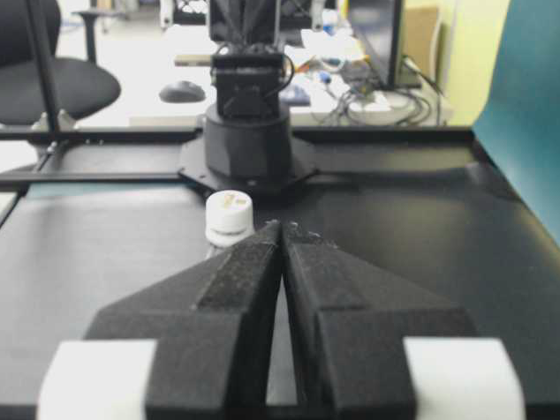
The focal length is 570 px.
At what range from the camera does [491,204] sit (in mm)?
791

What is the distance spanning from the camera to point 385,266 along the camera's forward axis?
67.0 centimetres

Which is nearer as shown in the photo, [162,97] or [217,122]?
[217,122]

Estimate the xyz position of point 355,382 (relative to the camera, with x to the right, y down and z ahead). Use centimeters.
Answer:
(1.0, 2.3, 7.7)

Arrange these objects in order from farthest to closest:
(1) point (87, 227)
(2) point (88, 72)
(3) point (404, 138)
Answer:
1. (2) point (88, 72)
2. (3) point (404, 138)
3. (1) point (87, 227)

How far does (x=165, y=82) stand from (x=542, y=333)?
1088 mm

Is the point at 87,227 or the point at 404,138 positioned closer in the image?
the point at 87,227

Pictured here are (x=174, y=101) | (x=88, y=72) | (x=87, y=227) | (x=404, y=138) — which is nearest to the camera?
(x=87, y=227)

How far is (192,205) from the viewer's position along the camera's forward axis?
820 mm

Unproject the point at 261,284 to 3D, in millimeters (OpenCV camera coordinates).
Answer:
(-4, 15, 111)

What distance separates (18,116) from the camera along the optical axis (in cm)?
160.2

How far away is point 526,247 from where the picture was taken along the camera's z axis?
693 mm

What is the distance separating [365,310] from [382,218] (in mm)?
692

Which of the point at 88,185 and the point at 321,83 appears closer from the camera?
the point at 88,185

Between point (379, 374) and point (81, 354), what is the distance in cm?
3.9

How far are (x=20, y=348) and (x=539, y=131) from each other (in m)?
0.679

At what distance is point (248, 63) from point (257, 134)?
3.70 inches

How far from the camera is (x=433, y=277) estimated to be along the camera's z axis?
64.8cm

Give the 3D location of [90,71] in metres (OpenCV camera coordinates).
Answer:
(-0.663, -0.484, 2.013)

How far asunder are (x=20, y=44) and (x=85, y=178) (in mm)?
1367

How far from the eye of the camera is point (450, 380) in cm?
6.8

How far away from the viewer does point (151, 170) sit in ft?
3.031

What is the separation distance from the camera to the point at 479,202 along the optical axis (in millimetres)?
795
